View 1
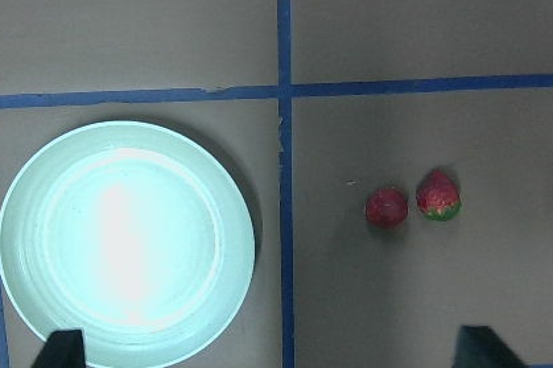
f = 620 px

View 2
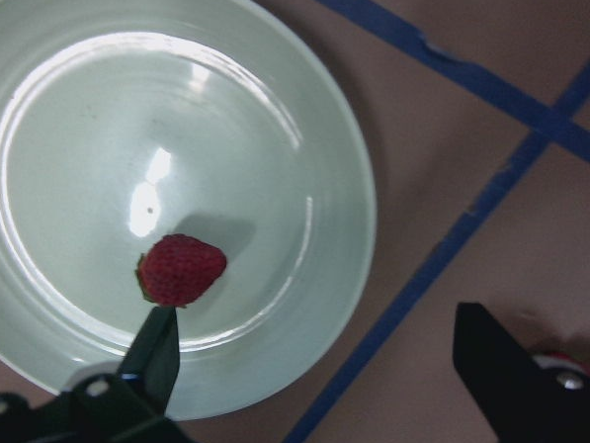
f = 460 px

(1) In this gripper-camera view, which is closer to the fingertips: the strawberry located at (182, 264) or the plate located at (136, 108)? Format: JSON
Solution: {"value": "strawberry"}
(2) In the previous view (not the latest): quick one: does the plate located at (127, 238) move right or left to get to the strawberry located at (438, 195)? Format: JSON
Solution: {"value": "right"}
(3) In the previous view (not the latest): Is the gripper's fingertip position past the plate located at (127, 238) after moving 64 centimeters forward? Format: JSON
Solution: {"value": true}
